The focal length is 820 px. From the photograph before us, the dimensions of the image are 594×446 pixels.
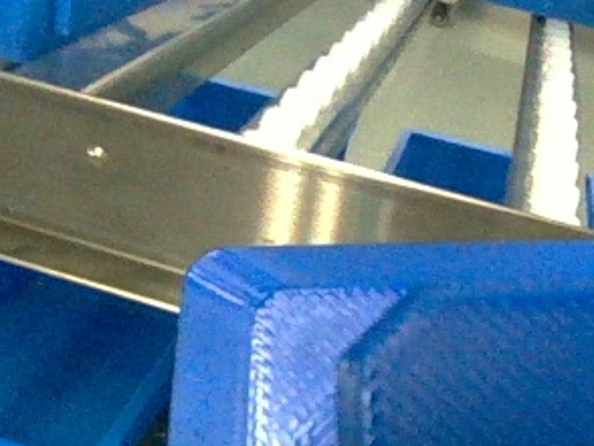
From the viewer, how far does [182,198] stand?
0.368m

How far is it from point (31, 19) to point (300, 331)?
39.1 cm

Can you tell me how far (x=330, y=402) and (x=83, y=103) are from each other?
0.312 metres

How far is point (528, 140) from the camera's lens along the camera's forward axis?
491 mm

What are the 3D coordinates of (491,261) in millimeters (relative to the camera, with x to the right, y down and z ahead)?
(18, 4, 75)

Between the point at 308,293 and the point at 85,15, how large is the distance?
1.363 feet

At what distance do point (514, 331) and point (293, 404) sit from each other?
0.020 m

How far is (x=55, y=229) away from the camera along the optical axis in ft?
1.301

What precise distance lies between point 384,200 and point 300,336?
0.269 meters

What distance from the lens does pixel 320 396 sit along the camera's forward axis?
70 mm

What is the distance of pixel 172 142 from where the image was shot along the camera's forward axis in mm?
355

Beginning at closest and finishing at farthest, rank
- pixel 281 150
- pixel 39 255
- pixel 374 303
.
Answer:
pixel 374 303
pixel 281 150
pixel 39 255

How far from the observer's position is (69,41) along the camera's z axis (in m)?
0.452

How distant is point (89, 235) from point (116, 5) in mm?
170

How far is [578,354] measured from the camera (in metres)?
0.069

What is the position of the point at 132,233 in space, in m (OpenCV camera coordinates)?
(-0.076, 0.004, 0.385)

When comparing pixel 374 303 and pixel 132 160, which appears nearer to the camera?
pixel 374 303

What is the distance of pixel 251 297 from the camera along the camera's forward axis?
0.077m

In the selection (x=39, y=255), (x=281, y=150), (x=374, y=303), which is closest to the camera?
(x=374, y=303)

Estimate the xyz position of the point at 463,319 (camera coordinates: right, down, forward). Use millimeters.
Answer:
(15, 9, 71)

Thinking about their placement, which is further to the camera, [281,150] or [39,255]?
[39,255]

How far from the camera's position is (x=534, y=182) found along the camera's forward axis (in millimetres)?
428
